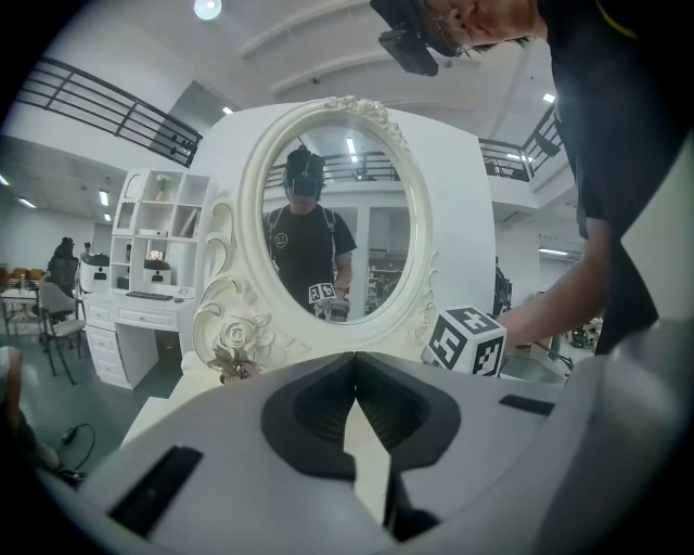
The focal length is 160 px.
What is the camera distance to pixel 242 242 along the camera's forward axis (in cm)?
24.5

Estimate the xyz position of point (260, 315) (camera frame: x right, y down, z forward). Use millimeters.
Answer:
(-165, 72, 272)

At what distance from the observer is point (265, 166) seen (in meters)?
0.251

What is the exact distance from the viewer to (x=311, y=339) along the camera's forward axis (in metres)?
0.322

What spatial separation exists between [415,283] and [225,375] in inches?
18.06

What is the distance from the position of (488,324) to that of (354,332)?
284mm

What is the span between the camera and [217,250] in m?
0.231

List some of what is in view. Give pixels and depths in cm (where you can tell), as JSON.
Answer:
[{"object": "little flower", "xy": [230, 363], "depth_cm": 18.7}, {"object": "oval mirror", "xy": [337, 207]}]

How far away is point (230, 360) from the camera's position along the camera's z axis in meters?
0.191

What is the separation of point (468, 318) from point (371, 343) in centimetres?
26.6

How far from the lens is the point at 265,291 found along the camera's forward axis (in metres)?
0.268

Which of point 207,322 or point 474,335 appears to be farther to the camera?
point 207,322

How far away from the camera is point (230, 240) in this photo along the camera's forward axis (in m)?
0.237

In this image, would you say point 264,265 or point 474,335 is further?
point 264,265

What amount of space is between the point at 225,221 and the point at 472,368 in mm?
402

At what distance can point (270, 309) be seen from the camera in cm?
27.8

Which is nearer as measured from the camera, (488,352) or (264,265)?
(488,352)

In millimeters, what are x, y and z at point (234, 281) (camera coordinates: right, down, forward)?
(-199, 8, 245)
